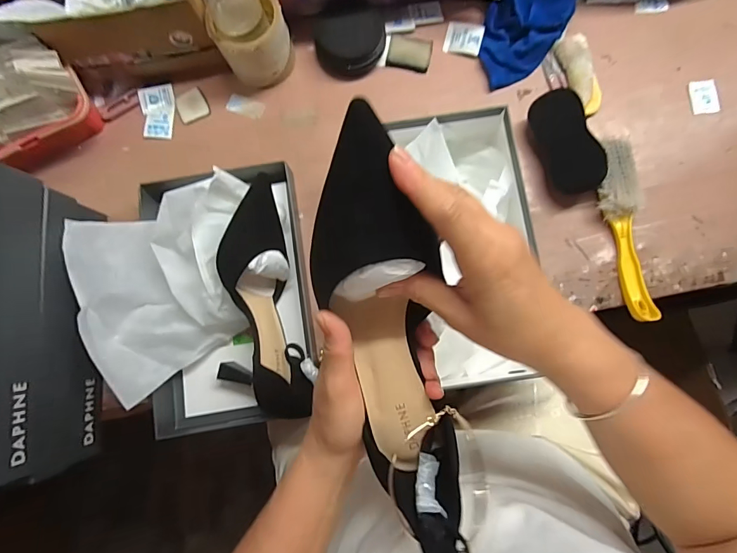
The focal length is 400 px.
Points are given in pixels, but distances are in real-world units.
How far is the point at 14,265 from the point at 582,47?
688mm

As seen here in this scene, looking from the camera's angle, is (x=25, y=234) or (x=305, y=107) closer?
(x=25, y=234)

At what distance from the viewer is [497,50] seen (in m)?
0.520

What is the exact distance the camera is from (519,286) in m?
0.226

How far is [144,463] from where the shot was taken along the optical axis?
3.672ft

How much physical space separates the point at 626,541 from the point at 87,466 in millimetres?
1185

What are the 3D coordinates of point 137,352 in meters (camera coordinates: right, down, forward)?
(-0.255, 0.085, 0.467)

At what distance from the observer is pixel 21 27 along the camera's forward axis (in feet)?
1.593

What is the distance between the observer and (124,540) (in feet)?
3.602

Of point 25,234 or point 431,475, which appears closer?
point 431,475

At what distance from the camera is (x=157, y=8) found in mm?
467

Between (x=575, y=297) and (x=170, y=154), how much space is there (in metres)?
0.563

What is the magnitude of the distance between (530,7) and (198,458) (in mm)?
1301

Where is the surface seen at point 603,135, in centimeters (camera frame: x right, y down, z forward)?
(30.9, -18.5, 50.4)

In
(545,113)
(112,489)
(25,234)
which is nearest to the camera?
(25,234)

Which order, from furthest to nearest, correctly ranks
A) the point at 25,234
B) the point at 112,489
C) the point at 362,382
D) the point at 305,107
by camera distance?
the point at 112,489 > the point at 305,107 > the point at 25,234 > the point at 362,382

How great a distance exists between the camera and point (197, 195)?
1.422ft

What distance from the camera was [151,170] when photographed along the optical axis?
22.01 inches

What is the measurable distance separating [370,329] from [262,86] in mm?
421

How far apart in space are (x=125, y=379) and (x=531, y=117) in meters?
0.564

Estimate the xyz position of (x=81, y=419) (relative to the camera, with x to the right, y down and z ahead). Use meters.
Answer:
(-0.323, 0.161, 0.481)

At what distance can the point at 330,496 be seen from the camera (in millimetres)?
301

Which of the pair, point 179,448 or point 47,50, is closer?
point 47,50
